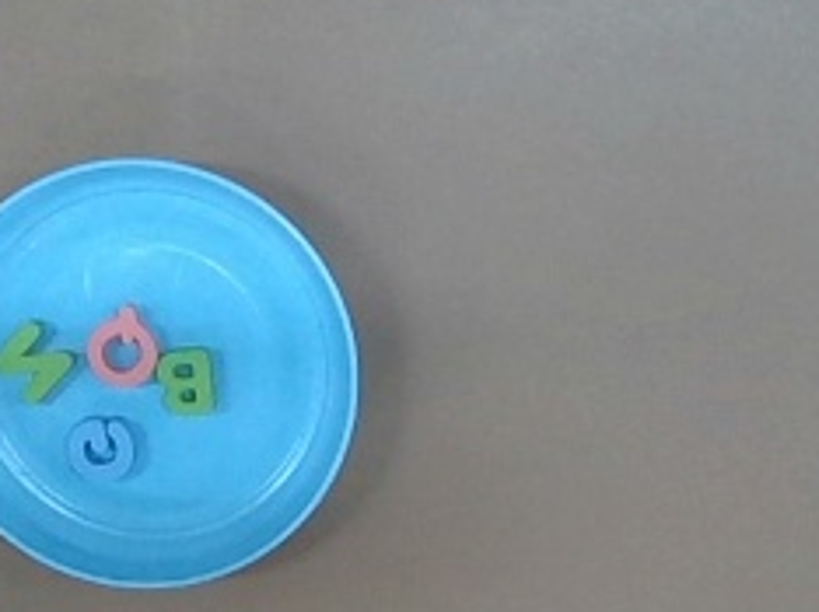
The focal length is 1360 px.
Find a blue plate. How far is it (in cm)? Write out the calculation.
Location: (138, 337)
Opposite edges: (141, 162), (141, 585)
Size in pixels = 585 - 162 = 423 px
Actual size: about 19.6 cm
Distance from the camera = focal length * actual size / size in pixels = 1360 * 19.6 / 423 = 63.0 cm
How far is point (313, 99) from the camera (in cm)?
61.6
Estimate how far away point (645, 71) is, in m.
0.611
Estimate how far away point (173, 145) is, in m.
0.620
